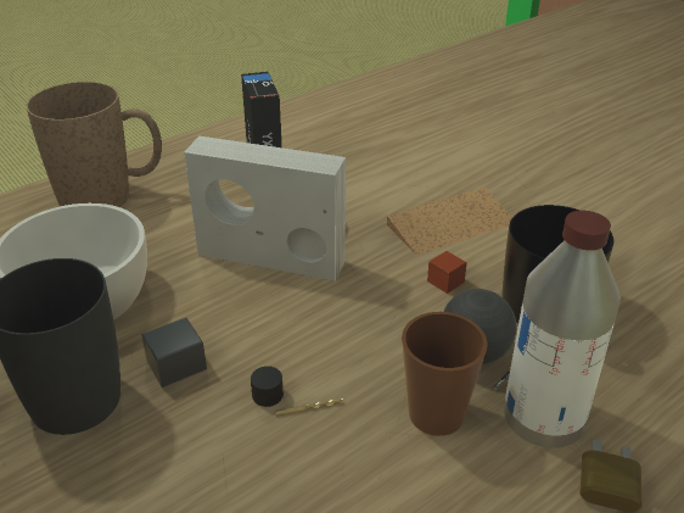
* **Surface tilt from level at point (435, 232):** 11°
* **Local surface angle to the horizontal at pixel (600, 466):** 1°
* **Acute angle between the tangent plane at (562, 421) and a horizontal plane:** 90°
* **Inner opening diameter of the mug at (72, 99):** 10cm
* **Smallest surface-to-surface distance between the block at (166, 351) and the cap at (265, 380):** 5cm
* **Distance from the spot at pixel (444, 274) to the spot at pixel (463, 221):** 13cm
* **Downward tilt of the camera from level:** 37°
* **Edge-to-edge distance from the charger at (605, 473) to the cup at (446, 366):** 9cm
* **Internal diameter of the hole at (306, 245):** 4cm
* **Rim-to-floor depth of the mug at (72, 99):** 12cm
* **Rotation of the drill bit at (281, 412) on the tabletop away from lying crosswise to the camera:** 14°
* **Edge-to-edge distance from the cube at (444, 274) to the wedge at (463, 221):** 4cm
